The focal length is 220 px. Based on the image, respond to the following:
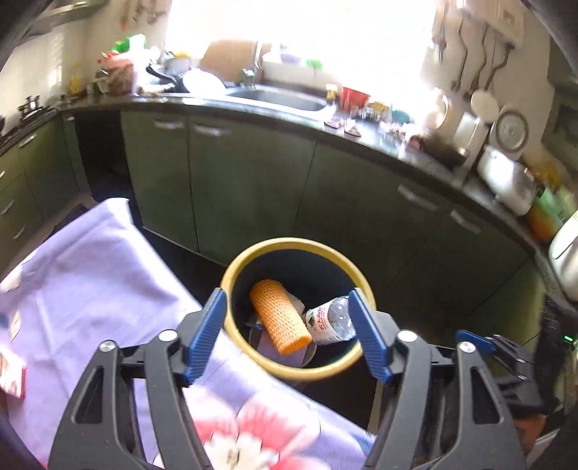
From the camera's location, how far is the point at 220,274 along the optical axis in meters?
1.00

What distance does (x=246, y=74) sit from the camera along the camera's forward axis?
0.74 meters

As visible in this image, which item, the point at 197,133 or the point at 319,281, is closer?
the point at 319,281

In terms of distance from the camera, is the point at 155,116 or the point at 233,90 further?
the point at 233,90

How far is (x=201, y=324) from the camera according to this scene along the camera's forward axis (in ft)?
0.27

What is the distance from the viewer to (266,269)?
0.38 meters

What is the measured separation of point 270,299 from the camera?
35.0 cm

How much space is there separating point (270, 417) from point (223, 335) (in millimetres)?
99

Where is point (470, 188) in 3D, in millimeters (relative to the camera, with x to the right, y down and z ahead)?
(560, -149, 497)

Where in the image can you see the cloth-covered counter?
(90, 275)

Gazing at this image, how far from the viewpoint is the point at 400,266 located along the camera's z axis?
2.253 ft

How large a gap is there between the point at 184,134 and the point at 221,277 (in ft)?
2.11

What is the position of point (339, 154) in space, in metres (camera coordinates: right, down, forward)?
(0.131, -0.204, 0.516)

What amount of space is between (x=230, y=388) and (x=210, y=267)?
2.972 feet

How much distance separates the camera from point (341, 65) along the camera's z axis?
809 mm

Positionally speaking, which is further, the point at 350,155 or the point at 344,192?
the point at 344,192

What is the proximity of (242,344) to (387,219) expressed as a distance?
517mm

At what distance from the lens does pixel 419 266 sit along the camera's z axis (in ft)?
2.16
